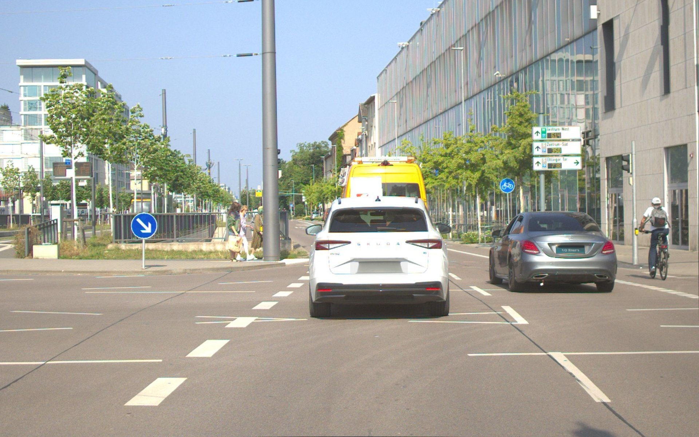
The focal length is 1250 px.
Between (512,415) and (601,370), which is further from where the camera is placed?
(601,370)

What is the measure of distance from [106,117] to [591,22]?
2198cm

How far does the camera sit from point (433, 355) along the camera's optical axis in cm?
1222

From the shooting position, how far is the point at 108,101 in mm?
41531

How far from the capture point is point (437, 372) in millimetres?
11019

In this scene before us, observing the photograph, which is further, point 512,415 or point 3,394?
point 3,394

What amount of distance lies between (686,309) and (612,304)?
1.27m

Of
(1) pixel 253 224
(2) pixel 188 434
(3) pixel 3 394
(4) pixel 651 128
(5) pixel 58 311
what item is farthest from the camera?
(4) pixel 651 128

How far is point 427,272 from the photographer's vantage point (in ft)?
50.0

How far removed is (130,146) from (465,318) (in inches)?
1409

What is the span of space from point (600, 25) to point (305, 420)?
1886 inches

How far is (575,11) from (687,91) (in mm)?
16977

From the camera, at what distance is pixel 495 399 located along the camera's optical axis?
9638 millimetres

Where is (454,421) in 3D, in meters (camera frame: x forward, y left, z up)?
(8.67, -0.75, -1.43)

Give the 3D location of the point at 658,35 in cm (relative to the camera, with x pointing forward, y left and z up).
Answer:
(4574, -1140, 651)

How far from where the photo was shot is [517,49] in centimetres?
7241

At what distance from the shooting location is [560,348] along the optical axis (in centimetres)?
1279

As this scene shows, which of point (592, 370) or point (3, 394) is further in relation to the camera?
point (592, 370)

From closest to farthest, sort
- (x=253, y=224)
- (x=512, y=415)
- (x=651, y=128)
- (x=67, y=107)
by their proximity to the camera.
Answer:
(x=512, y=415) < (x=253, y=224) < (x=67, y=107) < (x=651, y=128)

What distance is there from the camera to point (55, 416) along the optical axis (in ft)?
29.2

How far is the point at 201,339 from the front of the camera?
1367 cm

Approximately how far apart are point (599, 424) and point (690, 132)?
3539 cm

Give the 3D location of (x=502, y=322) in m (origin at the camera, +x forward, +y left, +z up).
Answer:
(15.45, -1.93, -1.33)
